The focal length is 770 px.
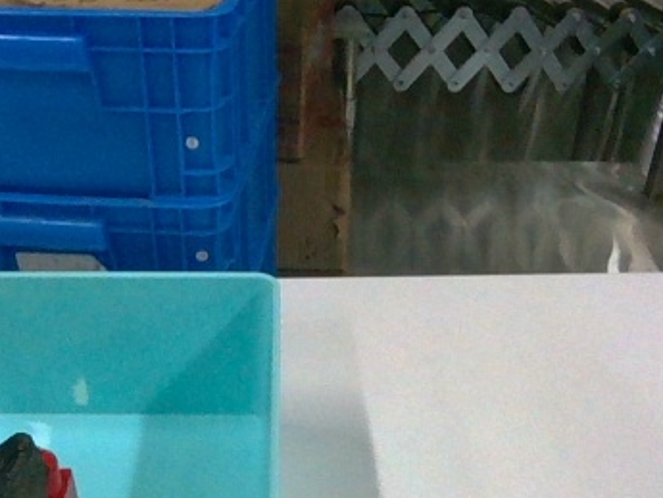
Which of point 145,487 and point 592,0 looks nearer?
point 145,487

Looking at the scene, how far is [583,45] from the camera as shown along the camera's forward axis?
5.187 feet

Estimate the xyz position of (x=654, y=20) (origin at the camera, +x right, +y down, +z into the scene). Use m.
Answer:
(0.636, -0.452, 1.575)

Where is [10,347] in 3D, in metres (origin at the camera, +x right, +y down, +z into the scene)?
(-0.193, 0.059, 0.453)

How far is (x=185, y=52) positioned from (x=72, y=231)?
0.617ft

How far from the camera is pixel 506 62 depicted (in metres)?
1.607

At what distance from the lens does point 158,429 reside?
18.43 inches

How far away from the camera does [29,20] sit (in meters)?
0.598

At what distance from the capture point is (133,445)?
45.5cm

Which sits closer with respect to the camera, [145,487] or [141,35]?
[145,487]

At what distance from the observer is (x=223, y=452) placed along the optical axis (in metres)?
0.455

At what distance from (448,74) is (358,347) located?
1.113 meters

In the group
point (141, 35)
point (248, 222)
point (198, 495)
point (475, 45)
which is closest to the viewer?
point (198, 495)

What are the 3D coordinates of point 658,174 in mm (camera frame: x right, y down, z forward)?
(592, -135, 1443)

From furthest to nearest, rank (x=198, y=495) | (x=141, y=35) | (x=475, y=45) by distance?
(x=475, y=45) → (x=141, y=35) → (x=198, y=495)

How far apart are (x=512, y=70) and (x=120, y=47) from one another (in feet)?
3.696

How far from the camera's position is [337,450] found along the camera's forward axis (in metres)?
0.466

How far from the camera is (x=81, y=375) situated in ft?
1.525

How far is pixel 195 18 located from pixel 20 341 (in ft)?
0.931

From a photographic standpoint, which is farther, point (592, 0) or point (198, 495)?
point (592, 0)

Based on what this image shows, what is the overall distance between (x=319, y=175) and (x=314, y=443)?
2.224 feet

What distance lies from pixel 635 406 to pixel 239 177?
1.261 feet

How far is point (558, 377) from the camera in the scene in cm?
54.7
